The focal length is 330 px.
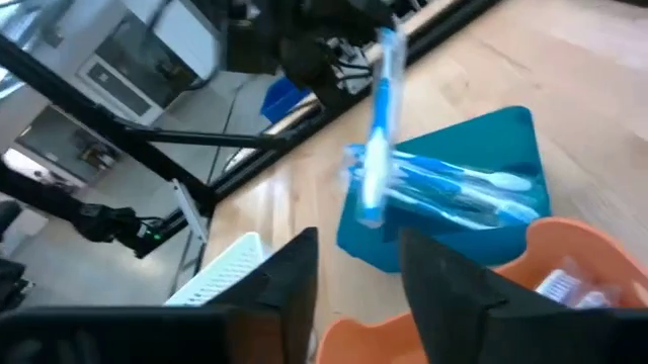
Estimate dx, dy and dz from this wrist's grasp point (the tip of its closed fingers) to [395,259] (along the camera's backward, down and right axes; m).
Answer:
(-0.203, 0.052, 0.056)

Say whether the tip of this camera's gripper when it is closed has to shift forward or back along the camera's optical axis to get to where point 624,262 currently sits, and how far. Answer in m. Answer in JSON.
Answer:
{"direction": "forward", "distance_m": 0.062}

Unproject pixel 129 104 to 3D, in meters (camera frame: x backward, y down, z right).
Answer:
(-4.825, -1.182, -2.897)

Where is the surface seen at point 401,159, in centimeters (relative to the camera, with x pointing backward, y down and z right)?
(-33.1, -2.5, 7.7)

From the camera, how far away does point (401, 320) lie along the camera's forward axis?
25.4cm

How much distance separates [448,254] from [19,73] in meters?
0.713

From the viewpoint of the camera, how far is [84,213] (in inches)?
29.38

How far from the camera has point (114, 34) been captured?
4443 mm

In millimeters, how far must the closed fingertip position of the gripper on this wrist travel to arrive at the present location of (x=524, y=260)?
171

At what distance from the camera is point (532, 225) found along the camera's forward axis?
0.209 meters

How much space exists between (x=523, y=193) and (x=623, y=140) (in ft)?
0.347

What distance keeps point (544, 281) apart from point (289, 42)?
25.7cm

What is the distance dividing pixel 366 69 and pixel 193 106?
5040 millimetres

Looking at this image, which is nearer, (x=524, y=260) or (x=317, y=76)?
(x=524, y=260)

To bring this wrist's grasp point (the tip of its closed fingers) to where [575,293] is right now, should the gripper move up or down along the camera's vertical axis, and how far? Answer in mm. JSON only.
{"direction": "down", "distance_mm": 48}

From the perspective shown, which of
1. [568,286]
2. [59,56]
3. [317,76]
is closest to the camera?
[568,286]

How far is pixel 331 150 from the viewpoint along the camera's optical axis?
0.575 meters

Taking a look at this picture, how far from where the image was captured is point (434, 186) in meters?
0.301

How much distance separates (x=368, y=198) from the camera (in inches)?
8.70

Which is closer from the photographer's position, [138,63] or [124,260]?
[124,260]

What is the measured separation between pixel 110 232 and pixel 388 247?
748mm

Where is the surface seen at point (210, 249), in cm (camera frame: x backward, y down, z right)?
(-63.8, 12.6, -22.3)

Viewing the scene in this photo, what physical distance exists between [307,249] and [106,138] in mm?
667

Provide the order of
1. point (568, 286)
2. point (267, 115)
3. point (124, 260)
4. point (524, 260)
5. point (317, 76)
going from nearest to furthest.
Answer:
point (568, 286) < point (524, 260) < point (317, 76) < point (267, 115) < point (124, 260)

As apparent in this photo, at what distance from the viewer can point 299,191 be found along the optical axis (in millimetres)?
559

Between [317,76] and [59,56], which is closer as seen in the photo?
[317,76]

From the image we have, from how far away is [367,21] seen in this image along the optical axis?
0.263 meters
